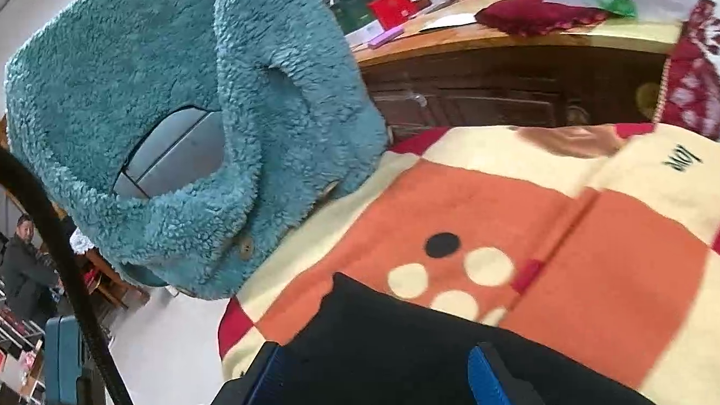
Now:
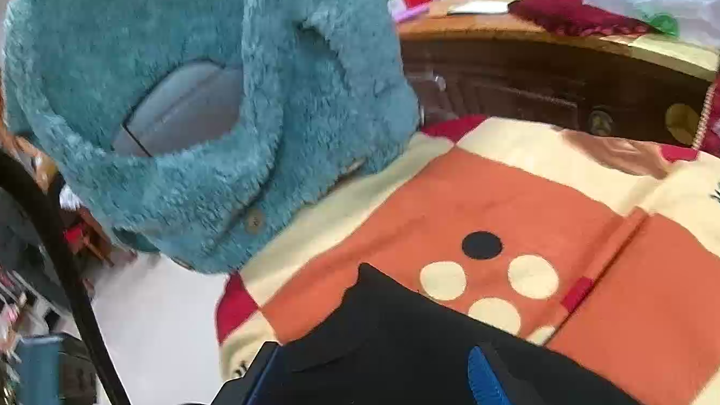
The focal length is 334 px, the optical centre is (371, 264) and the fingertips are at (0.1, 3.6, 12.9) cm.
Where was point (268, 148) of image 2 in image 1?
[250, 180]
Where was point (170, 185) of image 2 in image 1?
[168, 221]
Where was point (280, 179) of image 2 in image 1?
[264, 207]
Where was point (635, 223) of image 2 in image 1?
[585, 202]
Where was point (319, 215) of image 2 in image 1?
[302, 236]
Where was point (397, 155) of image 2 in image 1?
[369, 173]
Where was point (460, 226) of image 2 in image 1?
[424, 230]
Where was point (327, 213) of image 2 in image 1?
[309, 233]
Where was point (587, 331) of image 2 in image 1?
[538, 310]
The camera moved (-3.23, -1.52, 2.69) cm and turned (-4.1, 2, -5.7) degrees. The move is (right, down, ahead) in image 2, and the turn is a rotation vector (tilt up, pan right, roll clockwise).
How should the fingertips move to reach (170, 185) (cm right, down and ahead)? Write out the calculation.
Same point in image 1: (168, 221)
Lens distortion: too large to triangulate
Depth ~ 26.8 cm
Right of the camera ~ -19.1 cm
Down from the camera ~ -7.5 cm
Offset = (right, down, depth) - fingertips = (-19.1, -7.5, 26.8) - (0.1, 3.6, 12.9) = (-19.2, -11.1, 13.9) cm
Between the fingers? no
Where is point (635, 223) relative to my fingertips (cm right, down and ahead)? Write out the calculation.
Same point in image 1: (585, 202)
Lens distortion: too large to triangulate
Depth ~ 17.7 cm
Right of the camera ~ 18.3 cm
Down from the camera ~ -2.9 cm
Offset = (right, down, depth) - fingertips = (18.3, -2.9, 17.7) - (0.1, 3.6, 12.9) = (18.2, -6.5, 4.8) cm
Between the fingers? no
